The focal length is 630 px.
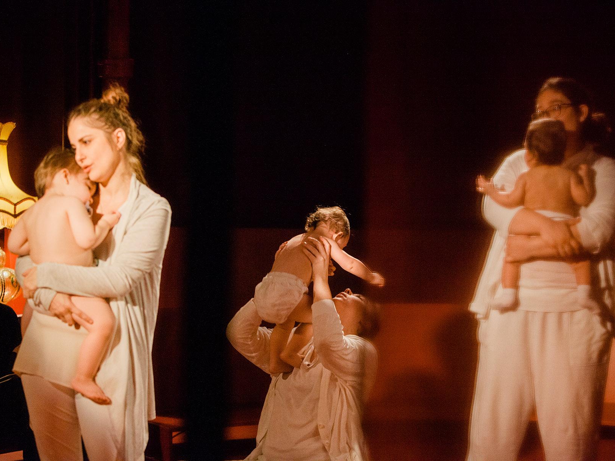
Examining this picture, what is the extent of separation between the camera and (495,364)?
2.25 m

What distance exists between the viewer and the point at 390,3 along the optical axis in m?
3.04

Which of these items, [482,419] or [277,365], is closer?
[482,419]

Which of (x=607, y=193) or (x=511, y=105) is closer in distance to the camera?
(x=607, y=193)

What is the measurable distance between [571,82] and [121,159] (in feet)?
5.37

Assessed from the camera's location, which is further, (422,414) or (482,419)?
(422,414)

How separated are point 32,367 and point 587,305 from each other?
1.91 m

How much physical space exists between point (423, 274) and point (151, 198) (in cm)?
157

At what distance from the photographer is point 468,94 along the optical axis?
9.40 feet

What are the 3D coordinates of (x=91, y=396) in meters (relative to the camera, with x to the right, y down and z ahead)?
(-0.72, 0.55, 2.08)

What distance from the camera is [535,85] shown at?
270 cm

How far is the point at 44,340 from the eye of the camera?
6.96ft

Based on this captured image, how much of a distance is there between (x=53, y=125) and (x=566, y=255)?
2.25 metres

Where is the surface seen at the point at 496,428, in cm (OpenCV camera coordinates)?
(68, 71, 225)

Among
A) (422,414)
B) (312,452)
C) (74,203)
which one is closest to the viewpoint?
(74,203)

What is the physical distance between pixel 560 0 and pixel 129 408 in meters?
2.39

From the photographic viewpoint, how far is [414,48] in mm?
2991

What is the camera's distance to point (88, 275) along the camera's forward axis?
206cm

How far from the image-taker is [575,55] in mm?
2664

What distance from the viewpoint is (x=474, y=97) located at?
2.86m

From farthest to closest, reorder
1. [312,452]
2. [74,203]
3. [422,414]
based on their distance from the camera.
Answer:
[422,414]
[312,452]
[74,203]

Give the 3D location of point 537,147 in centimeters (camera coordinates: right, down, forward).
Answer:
(82, -29, 221)

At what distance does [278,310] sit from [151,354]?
675 mm
